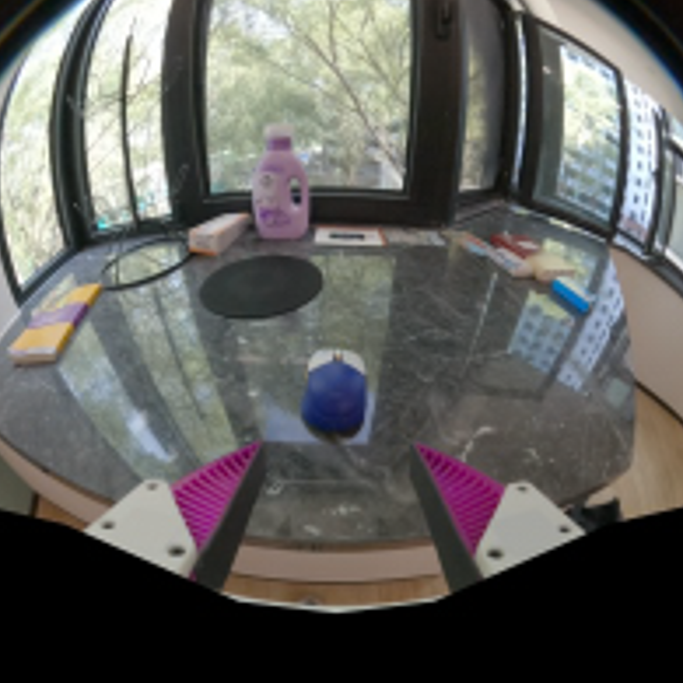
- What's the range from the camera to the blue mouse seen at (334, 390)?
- About 284 millimeters.
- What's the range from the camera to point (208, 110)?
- About 575 millimeters.
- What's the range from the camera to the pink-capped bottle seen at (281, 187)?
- About 587 millimeters.
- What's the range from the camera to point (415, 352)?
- About 384 millimeters.
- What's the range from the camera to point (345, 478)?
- About 252 millimeters.
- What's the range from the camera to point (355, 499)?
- About 236 millimeters.
